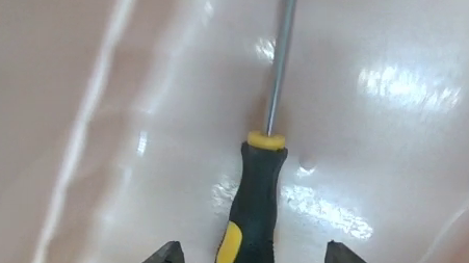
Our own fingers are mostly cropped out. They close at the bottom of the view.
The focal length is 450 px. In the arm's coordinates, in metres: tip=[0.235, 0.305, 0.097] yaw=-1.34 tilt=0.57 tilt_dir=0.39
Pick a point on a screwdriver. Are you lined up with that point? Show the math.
Screwdriver: pixel (245, 257)
Where the gripper would land: (269, 202)
Offset right in the image: about -0.010 m
Offset up in the image: about -0.023 m
Image right, in the arm's axes = (cos(yaw), sin(yaw)) = (cos(-1.34), sin(-1.34)) = (0.229, -0.973)
Image up, in the arm's axes = (-sin(yaw), cos(yaw)) = (0.973, 0.229)
Move = offset right * image right + offset up * image up = -0.010 * (0.229, -0.973) + (-0.023) * (0.973, 0.229) = (-0.025, 0.004) m
Target = tip + move = (0.235, 0.305) + (-0.025, 0.004) = (0.210, 0.309) m
Distance to move = sqrt((-0.025)^2 + 0.004^2) = 0.025 m
Lined up (within 0.02 m)? 0.025 >= 0.02, so no
